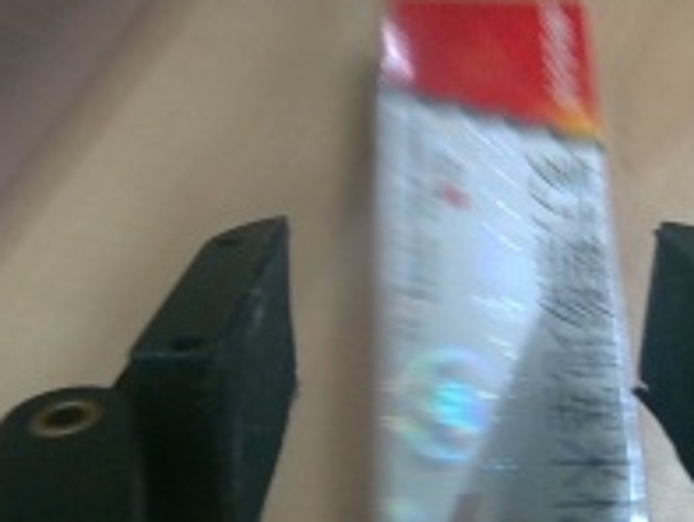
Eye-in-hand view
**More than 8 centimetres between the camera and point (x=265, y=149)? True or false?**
true

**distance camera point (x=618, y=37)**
~17.1 centimetres

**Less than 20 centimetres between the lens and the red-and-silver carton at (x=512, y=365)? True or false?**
true

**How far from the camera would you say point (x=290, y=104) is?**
~16.8 centimetres

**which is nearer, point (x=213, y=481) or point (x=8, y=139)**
point (x=213, y=481)

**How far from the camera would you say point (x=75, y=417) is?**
~7.1 centimetres

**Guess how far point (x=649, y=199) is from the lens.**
~15.4 centimetres

